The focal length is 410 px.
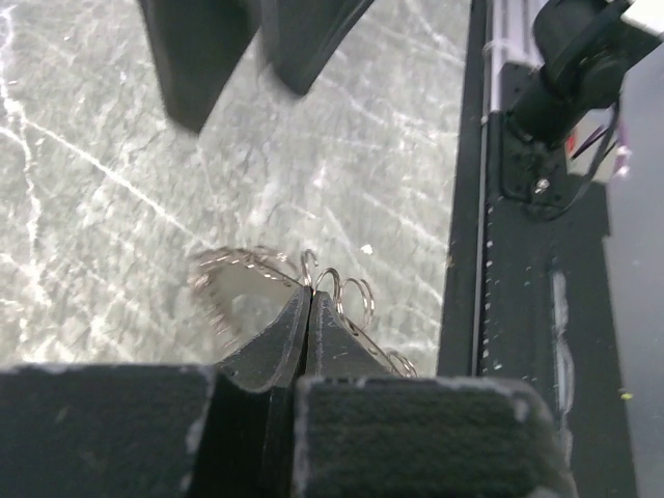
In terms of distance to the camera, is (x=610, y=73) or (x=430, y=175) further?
(x=430, y=175)

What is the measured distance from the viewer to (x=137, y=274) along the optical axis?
32.5 centimetres

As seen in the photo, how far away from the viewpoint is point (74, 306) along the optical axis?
12.11 inches

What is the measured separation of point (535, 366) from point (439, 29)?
42.0 centimetres

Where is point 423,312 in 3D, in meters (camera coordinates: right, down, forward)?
(0.078, 0.051, 0.339)

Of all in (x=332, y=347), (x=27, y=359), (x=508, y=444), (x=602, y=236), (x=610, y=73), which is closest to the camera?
(x=508, y=444)

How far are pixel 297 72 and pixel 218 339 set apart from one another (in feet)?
0.79

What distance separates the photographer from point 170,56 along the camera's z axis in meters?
0.16

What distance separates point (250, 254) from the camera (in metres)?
0.34

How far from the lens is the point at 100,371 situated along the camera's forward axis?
3.4cm

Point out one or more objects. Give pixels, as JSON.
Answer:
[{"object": "keyring", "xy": [348, 296]}]

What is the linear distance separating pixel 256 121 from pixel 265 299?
18.9 cm

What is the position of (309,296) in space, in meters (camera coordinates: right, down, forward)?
(-0.007, 0.015, 0.138)

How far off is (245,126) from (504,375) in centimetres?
32.7

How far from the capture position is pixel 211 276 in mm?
330

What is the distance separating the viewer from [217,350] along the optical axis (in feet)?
1.00

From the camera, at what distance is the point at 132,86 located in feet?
1.35
